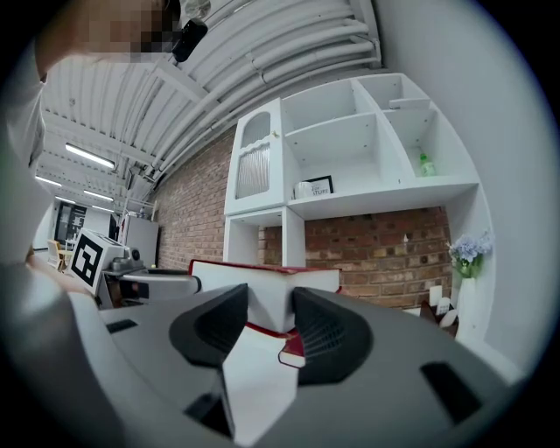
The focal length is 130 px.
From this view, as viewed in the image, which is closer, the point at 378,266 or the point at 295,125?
the point at 378,266

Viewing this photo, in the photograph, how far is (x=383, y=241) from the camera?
0.51 m

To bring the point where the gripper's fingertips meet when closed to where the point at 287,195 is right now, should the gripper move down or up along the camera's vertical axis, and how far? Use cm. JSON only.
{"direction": "up", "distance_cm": 15.1}

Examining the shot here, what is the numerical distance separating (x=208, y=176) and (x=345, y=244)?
1418mm

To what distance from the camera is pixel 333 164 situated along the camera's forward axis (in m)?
0.61

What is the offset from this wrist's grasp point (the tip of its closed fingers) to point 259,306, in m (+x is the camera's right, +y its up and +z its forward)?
(-0.006, -0.014, -0.010)

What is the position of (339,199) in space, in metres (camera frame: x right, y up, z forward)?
(0.196, 0.072, 0.381)

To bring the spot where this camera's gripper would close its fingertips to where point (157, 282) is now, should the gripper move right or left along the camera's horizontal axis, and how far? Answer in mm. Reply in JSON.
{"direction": "left", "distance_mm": 120}

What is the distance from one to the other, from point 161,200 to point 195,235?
1827mm

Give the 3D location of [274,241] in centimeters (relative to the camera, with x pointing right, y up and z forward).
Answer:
(-0.7, -11.1, 77.9)

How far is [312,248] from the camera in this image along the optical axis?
2.176 feet

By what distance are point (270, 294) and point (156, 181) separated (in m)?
3.56

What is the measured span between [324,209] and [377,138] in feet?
1.25

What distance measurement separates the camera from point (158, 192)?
239.4cm

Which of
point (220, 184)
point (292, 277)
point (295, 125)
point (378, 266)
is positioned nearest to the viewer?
point (292, 277)

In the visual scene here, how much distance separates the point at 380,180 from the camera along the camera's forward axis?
0.49 m

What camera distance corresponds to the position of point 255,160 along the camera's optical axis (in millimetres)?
545

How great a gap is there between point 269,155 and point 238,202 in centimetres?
23.4

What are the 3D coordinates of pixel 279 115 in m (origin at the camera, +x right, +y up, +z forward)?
(0.020, 0.515, 0.527)

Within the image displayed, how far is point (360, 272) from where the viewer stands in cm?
53.3

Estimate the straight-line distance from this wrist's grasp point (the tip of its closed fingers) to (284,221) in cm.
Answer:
33.2

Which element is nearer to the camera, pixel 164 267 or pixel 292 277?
pixel 292 277

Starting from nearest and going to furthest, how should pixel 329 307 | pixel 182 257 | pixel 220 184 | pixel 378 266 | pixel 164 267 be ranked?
pixel 329 307 → pixel 378 266 → pixel 220 184 → pixel 182 257 → pixel 164 267

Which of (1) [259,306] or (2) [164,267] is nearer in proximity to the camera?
(1) [259,306]

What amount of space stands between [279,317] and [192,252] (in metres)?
1.41

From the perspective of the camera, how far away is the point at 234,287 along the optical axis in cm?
9.3

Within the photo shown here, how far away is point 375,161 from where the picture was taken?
49.0 cm
